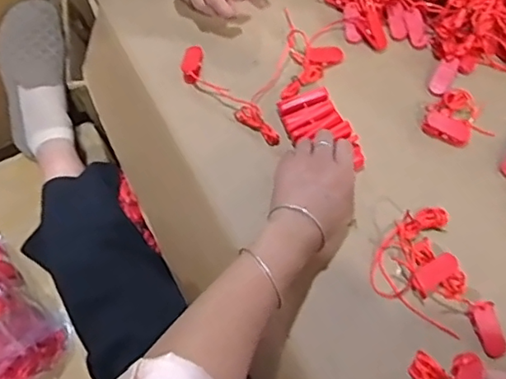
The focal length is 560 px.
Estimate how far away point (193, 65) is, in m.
0.67
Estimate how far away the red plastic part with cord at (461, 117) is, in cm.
62.6
